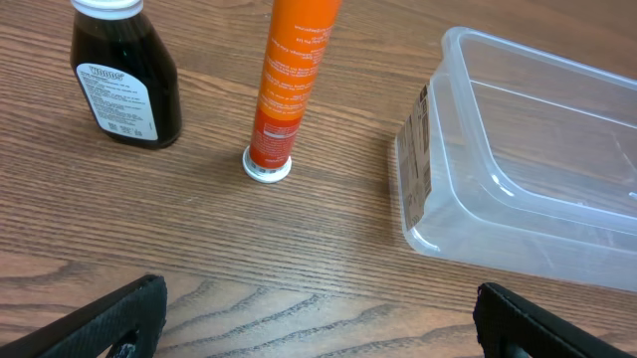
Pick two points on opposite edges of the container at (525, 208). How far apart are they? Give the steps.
Actual size: about 15.4 cm
Edges: (507, 270), (543, 52)
Size in the image = sqrt((543 - 507)^2 + (270 - 52)^2) = 221 px
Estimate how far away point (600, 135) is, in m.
0.28
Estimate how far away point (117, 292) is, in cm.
7.9
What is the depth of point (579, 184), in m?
0.32
